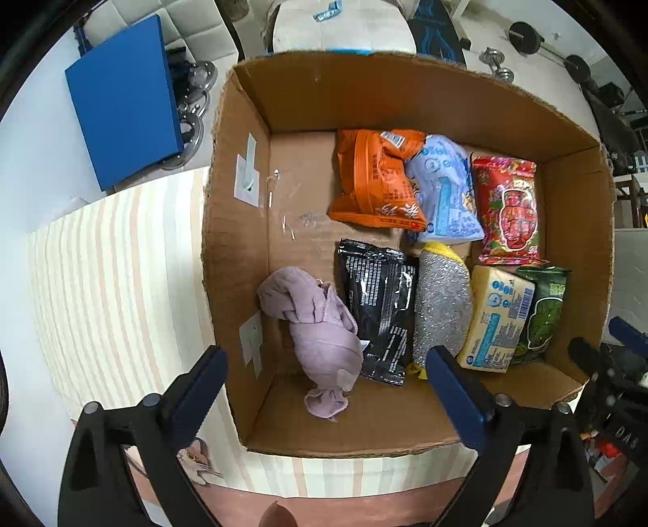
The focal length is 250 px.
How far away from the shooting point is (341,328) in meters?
0.175

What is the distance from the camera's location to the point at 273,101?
14.6 centimetres

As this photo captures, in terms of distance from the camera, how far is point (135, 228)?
0.225 meters

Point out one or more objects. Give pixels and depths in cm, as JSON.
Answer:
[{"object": "cardboard box", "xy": [239, 251], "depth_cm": 15.5}, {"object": "striped cloth", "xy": [121, 283], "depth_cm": 23.1}, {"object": "black packet", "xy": [378, 307], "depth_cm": 19.5}, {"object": "lilac cloth", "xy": [320, 332], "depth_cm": 17.1}]

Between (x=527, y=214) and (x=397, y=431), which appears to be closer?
(x=397, y=431)

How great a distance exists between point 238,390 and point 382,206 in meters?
0.161

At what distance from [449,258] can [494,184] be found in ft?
0.294

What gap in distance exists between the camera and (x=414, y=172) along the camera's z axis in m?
0.186

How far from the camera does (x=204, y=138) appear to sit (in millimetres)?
486

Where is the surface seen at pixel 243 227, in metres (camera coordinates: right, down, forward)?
(-0.056, -0.033, 0.160)

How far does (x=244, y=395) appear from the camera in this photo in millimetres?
149

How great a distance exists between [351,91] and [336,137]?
0.064 metres

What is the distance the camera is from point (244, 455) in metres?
0.252

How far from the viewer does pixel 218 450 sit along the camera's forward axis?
252mm

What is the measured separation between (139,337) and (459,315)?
34.7 cm

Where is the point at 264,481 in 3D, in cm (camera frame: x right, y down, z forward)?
(-8.7, 29.0, 25.8)

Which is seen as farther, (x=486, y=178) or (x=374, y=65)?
(x=486, y=178)

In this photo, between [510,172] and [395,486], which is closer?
[510,172]
